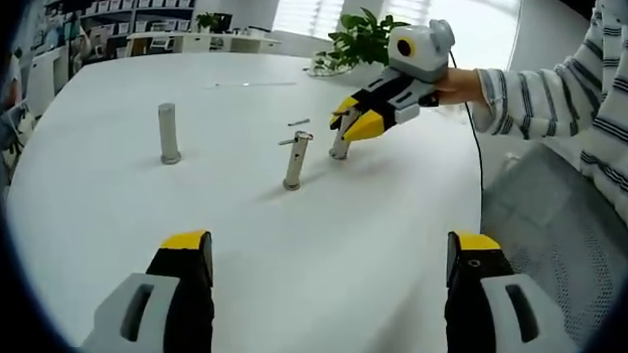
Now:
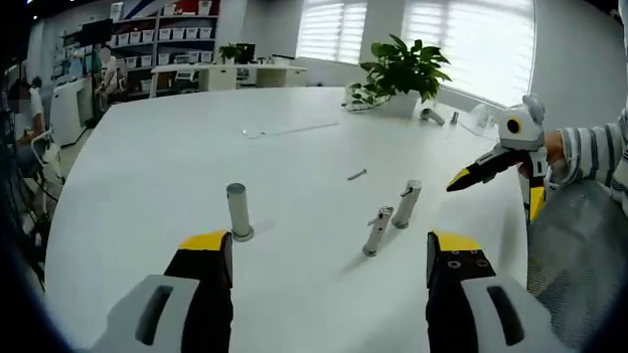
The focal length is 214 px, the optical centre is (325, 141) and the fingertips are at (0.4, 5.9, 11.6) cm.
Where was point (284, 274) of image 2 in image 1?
[198, 194]
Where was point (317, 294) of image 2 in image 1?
[225, 216]
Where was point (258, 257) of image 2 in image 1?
[179, 180]
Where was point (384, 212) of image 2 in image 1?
[301, 136]
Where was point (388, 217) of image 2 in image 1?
[307, 142]
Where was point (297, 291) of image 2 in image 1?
[206, 211]
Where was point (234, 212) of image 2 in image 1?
[163, 133]
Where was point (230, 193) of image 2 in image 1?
[161, 111]
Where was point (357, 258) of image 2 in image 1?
[276, 190]
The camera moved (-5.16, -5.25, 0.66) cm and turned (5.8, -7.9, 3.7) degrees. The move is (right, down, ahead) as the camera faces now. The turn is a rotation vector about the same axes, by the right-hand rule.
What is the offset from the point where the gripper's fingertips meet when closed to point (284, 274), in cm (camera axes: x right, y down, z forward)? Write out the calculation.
In image 1: (198, 194)
Lens distortion: too large to triangulate
Depth by eye ~ 17.4 cm
Right of the camera ~ -4.0 cm
Down from the camera ~ 12.7 cm
Offset = (right, down, depth) - fingertips = (-4.0, 12.7, 17.4) - (0.4, 5.9, 11.6) = (-4.4, 6.8, 5.8) cm
Would closing now pinch that exact spot? no
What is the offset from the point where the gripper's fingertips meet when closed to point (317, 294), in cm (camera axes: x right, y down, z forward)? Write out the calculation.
In image 1: (225, 216)
Lens distortion: too large to triangulate
Depth by eye ~ 15.9 cm
Right of the camera ~ -0.8 cm
Down from the camera ~ 14.0 cm
Offset = (right, down, depth) - fingertips = (-0.8, 14.0, 15.9) - (0.4, 5.9, 11.6) = (-1.2, 8.1, 4.3) cm
Would closing now pinch that exact spot? no
